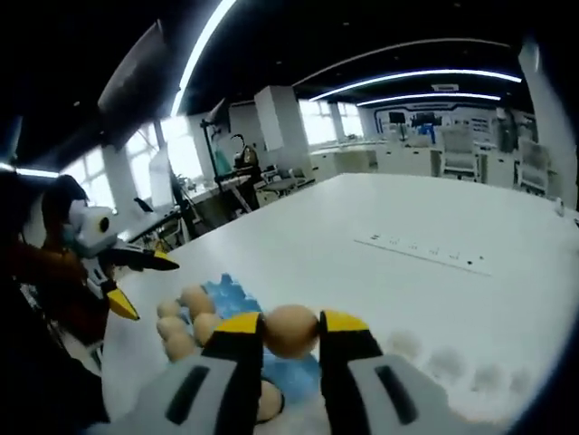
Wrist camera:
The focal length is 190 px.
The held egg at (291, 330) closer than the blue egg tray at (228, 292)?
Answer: yep
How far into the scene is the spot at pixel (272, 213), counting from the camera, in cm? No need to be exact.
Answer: 66 cm or so.
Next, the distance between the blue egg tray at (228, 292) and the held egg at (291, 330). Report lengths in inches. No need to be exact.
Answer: It's about 8 in.
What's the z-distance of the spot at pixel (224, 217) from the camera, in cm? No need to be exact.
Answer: Close to 223 cm.
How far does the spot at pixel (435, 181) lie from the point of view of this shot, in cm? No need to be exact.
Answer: I'd say 61 cm.
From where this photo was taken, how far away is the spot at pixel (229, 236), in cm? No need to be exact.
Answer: I'd say 55 cm.
